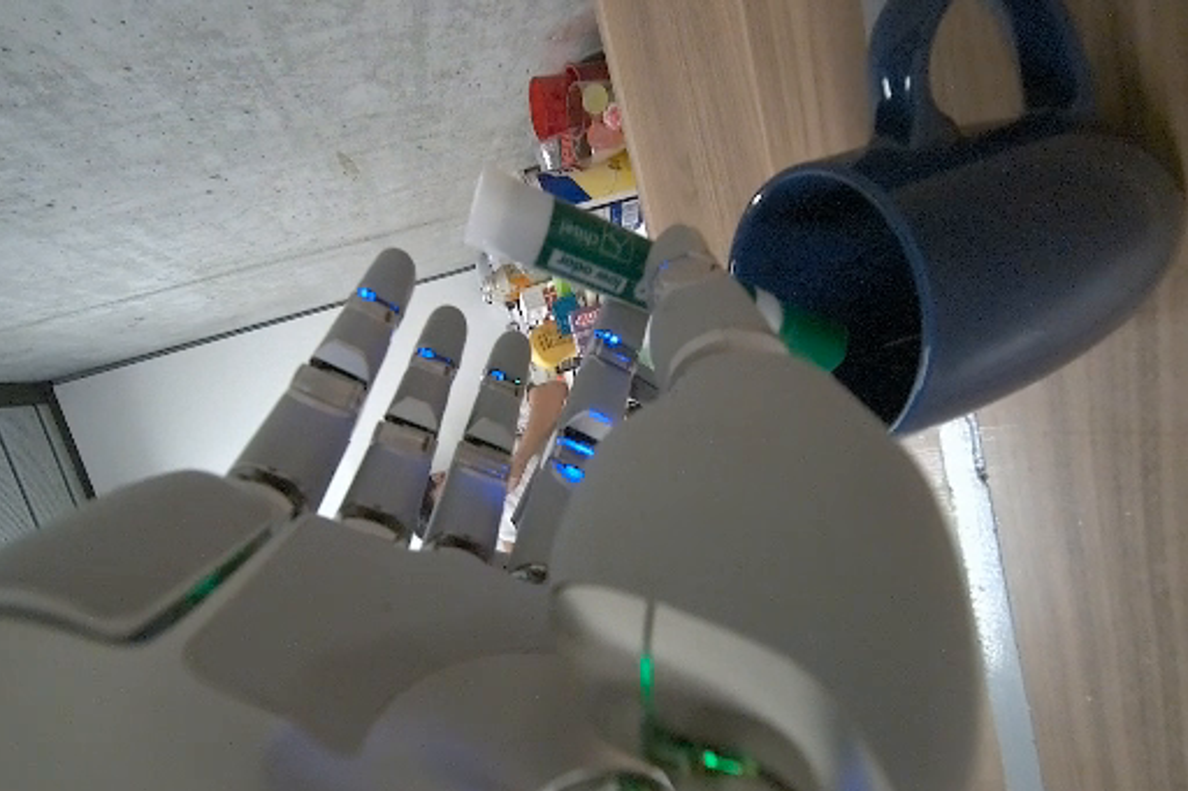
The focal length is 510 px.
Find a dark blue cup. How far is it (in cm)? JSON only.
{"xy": [978, 242], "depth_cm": 12.1}
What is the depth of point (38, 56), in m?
0.475
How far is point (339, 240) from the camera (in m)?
1.262
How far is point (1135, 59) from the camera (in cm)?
14.6
